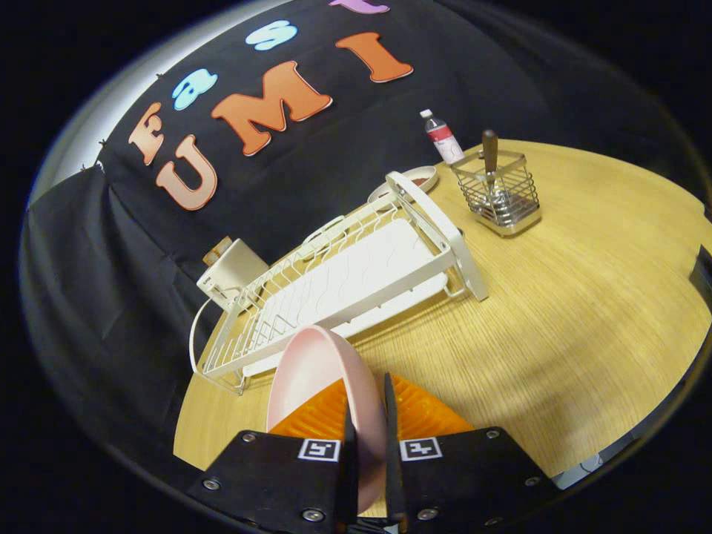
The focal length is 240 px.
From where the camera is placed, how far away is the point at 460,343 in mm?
193

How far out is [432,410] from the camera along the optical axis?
89 mm

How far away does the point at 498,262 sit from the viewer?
0.240m

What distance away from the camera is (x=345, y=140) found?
65.9 cm

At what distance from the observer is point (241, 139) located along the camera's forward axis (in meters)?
0.638

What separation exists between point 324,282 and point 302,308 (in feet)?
0.230

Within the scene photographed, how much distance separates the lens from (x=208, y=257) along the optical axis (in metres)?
0.592

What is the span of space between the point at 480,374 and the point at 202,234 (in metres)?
1.043

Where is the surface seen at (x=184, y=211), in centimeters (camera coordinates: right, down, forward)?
(-69.9, -26.8, 78.3)

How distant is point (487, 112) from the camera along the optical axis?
554mm

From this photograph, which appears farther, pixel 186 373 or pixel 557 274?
pixel 186 373

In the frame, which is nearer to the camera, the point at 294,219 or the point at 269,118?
the point at 269,118

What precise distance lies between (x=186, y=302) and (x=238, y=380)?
0.741 meters

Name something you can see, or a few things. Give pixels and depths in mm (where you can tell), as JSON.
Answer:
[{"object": "wooden table", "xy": [592, 319]}, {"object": "wire basket", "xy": [499, 195]}, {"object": "white dish rack", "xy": [362, 275], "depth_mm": 372}, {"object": "small bottle", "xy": [443, 137], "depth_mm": 474}, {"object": "pink plate", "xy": [317, 371]}, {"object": "brown-handled spoon", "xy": [489, 159], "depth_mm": 203}]

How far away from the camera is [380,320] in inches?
10.22

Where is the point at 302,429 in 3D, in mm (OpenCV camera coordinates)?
(-24, 77, 78)

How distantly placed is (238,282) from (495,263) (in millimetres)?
557

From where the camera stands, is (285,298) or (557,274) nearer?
(557,274)
